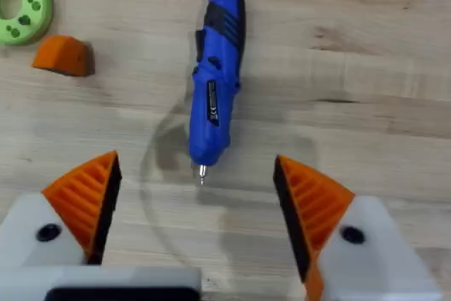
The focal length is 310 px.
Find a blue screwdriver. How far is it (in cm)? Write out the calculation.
Position in the image: (220, 38)
Edge pixels: (194, 90), (236, 93)
Size in pixels = sqrt((236 - 194)^2 + (93 - 90)^2) = 42 px
Real size ≈ 4.7 cm
Depth = focal length * real size / size in pixels = 310 * 4.7 / 42 = 34.7 cm
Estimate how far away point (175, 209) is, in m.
0.399
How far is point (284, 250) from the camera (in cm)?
40.7
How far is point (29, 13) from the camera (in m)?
0.348
